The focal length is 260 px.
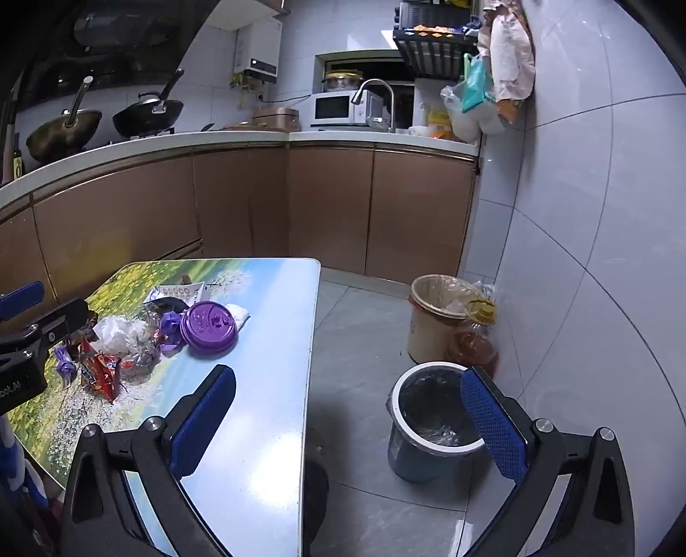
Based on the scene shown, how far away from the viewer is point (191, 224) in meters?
0.78

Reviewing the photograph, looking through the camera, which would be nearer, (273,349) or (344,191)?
(273,349)

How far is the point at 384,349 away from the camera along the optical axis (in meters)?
1.02

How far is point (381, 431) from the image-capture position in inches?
27.64

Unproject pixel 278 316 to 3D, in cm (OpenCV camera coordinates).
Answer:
(-11.0, 3.9, 41.0)

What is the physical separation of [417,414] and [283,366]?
0.46 metres

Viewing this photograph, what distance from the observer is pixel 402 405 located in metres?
0.55

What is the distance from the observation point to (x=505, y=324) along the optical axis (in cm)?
71.7

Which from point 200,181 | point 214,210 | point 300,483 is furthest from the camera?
point 214,210

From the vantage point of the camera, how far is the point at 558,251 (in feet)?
1.39

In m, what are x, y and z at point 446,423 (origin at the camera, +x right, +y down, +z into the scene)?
(0.265, 0.353, 0.616)

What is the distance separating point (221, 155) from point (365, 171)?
628mm

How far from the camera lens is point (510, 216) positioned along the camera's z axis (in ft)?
2.67

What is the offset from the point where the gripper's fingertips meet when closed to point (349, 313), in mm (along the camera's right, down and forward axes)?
(4, 63, 1085)

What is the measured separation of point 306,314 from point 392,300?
957 millimetres

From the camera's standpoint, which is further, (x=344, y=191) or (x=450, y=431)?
(x=344, y=191)

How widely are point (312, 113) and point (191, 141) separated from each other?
1.18 metres

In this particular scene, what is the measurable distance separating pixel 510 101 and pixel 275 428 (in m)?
0.95

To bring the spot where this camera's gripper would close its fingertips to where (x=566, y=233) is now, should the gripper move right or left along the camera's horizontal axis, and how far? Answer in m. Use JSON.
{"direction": "right", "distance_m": 0.440}

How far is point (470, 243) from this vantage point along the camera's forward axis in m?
0.94

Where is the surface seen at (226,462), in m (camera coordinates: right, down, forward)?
(-0.119, 0.165, 0.198)

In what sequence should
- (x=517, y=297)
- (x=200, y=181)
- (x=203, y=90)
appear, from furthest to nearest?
(x=203, y=90) > (x=200, y=181) > (x=517, y=297)

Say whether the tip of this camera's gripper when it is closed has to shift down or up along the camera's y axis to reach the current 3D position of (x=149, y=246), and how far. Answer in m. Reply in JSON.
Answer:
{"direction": "up", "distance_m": 0.177}

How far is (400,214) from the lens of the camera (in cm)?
114.3

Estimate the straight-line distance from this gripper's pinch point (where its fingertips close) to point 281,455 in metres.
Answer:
0.16

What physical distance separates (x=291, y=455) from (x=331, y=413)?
57.7 centimetres

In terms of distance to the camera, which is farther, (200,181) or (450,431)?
(200,181)
